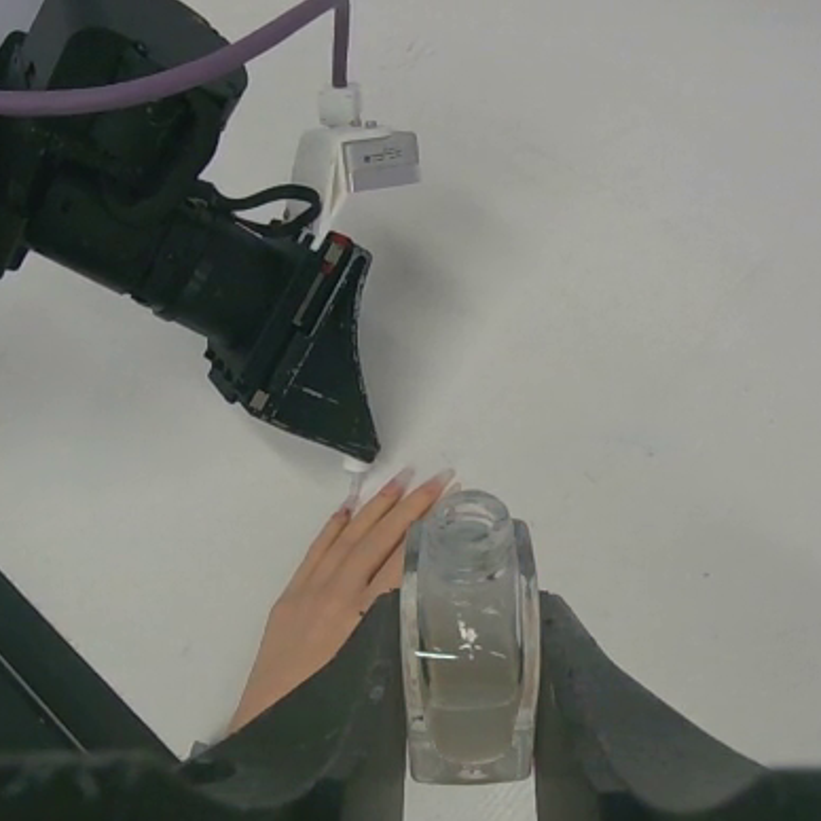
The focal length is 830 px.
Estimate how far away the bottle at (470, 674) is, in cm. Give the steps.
Real size: about 4.4 cm
Edges: (470, 491), (470, 781)
Size in pixels = 781 - 491 = 290 px
Distance = focal length * real size / size in pixels = 830 * 4.4 / 290 = 12.6 cm
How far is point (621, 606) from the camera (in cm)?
44.9
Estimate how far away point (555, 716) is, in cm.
9.4
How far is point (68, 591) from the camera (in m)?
0.499
